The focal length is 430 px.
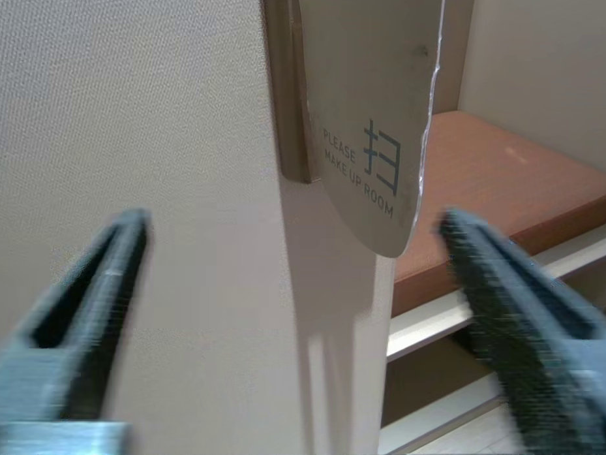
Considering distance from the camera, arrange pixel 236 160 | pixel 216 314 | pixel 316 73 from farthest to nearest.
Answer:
1. pixel 216 314
2. pixel 236 160
3. pixel 316 73

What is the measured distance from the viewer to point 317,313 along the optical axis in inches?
14.41

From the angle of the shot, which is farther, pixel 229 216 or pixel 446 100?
pixel 446 100

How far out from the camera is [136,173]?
22.3 cm

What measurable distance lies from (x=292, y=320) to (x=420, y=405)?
0.75 m

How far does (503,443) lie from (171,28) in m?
1.07

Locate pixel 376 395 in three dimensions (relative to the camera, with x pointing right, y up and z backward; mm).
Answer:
(84, -196, -498)

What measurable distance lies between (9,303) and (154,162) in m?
0.12

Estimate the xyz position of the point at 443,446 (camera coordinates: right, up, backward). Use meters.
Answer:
(0.306, -0.482, -0.950)

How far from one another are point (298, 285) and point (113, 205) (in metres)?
0.16

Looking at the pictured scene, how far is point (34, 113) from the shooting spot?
0.18 metres

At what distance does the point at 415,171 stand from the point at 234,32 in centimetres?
11.9

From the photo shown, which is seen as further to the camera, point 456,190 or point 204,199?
point 456,190

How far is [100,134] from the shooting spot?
0.668 ft

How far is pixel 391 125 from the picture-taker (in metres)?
0.17

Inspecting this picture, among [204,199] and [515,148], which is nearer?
[204,199]

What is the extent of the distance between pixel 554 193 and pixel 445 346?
45.6 centimetres

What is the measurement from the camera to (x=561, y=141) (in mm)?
928

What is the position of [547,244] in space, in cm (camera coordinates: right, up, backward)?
(44.2, -3.1, -81.5)

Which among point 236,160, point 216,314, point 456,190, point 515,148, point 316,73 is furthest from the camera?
point 515,148

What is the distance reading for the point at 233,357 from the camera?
34.0cm

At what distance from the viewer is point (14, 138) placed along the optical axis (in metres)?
0.18

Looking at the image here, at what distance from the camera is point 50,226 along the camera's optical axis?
213mm
